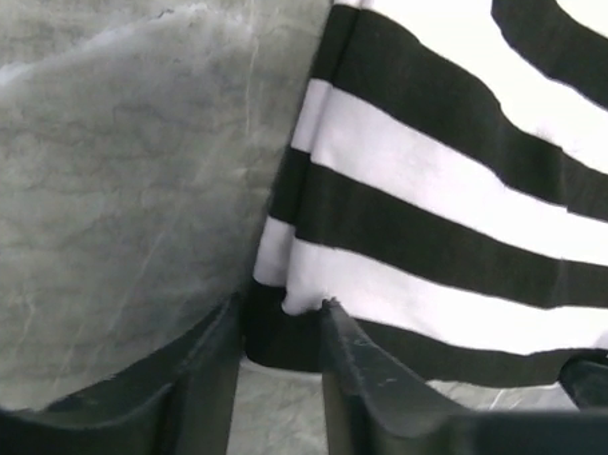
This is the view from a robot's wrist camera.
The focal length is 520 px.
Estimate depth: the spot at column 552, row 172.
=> Approximately 18.0 centimetres.
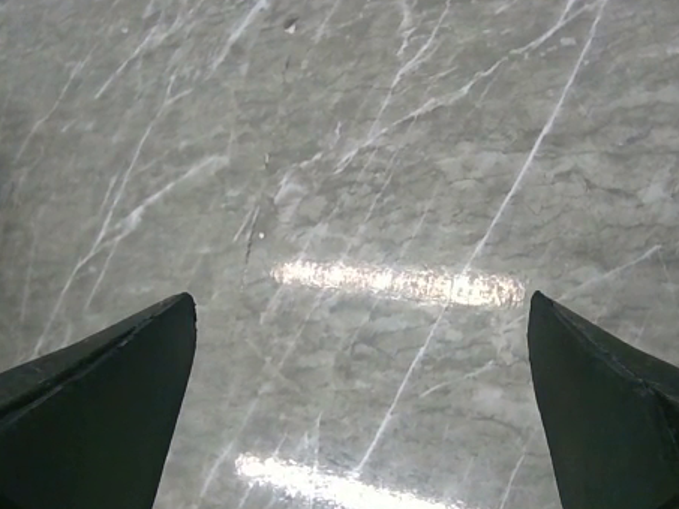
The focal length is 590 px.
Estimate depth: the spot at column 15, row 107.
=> Approximately 56.9 centimetres.
